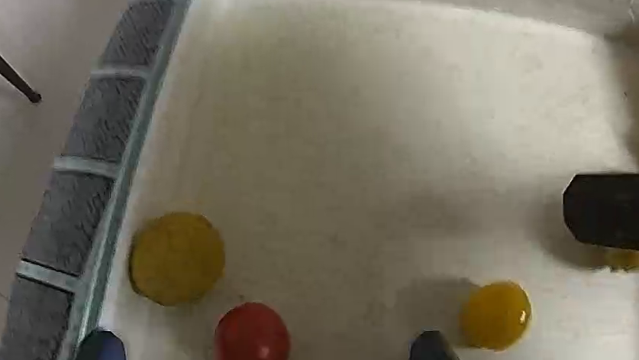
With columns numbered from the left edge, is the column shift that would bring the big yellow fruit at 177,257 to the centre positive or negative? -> positive
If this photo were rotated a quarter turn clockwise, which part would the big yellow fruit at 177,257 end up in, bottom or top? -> top
